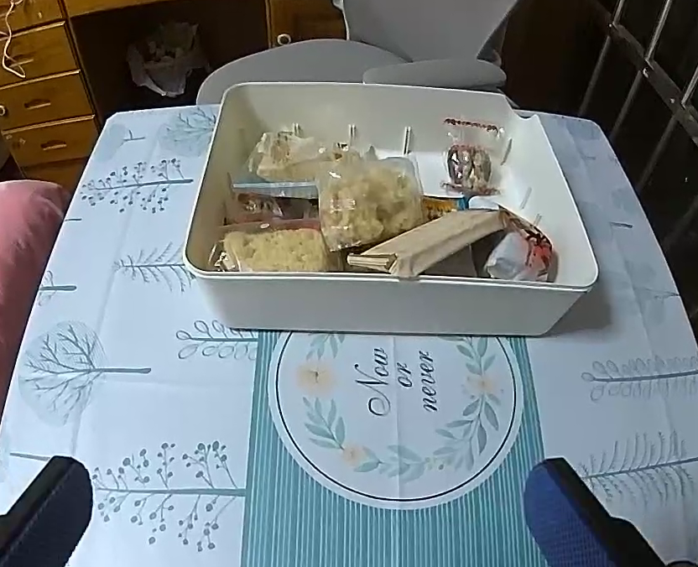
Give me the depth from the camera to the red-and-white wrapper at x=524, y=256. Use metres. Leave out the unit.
0.41
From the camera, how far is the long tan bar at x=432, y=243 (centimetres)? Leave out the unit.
37
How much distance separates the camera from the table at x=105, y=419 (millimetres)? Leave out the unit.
377
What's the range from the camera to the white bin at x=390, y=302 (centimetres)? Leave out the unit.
39
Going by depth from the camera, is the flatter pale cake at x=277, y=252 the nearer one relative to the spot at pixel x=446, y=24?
yep
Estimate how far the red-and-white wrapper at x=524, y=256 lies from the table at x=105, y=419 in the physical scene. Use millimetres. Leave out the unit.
370
